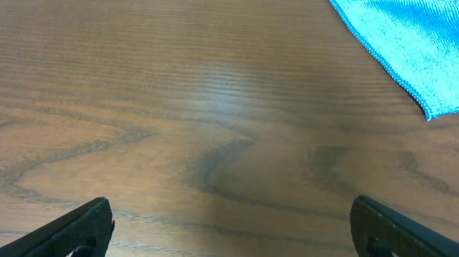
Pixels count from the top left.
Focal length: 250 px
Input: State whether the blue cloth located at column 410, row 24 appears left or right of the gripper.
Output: right
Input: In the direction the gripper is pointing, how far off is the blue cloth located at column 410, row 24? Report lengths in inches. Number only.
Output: 7.9
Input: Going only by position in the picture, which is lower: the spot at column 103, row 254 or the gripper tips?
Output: the spot at column 103, row 254
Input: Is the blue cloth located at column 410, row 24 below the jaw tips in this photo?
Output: no
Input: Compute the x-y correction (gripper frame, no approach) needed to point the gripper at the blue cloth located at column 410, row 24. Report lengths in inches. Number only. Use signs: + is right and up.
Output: 7.4, 2.4
